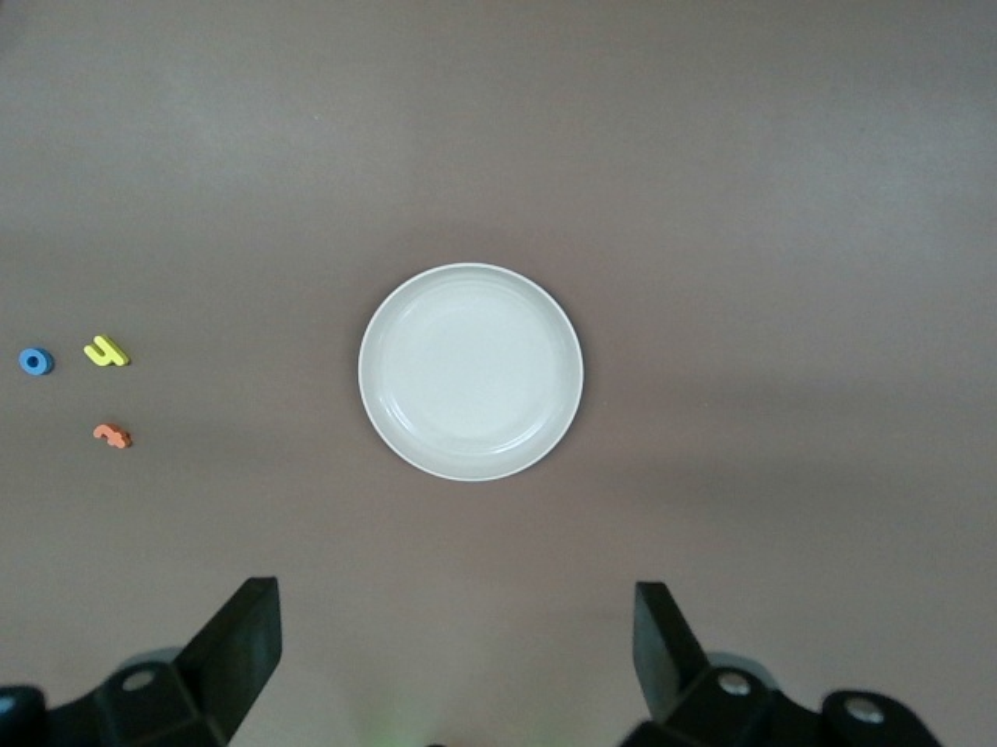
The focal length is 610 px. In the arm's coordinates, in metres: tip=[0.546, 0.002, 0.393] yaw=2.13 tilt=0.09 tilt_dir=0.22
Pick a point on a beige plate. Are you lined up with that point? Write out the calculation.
Beige plate: at (471, 372)
Where the gripper would land: (499, 353)
Error right in the image ~ -0.026 m
Error up in the image ~ -0.018 m
Image right, in the arm's axes = (cos(yaw), sin(yaw)) = (cos(2.13), sin(2.13)) = (-0.531, 0.848)
Image up, in the arm's axes = (-sin(yaw), cos(yaw)) = (-0.848, -0.531)
Move = error right * image right + error up * image up = -0.026 * (-0.531, 0.848) + (-0.018) * (-0.848, -0.531) = (0.029, -0.012) m
Target = tip + move = (0.546, 0.002) + (0.029, -0.012) = (0.575, -0.010) m
Distance to move = sqrt(0.029**2 + (-0.012)**2) = 0.031 m
Lined up (within 0.02 m)? 0.031 >= 0.02, so no
